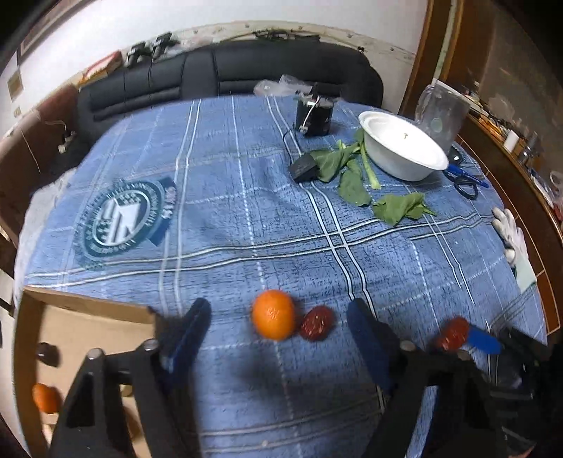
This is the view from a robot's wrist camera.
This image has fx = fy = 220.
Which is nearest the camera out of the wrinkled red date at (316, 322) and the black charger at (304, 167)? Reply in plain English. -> The wrinkled red date is nearer.
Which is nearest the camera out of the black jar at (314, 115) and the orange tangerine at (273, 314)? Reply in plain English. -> The orange tangerine is nearer.
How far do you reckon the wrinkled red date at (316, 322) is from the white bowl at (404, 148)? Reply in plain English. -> roughly 31 cm
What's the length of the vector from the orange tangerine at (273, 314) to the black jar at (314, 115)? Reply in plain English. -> ~27 cm
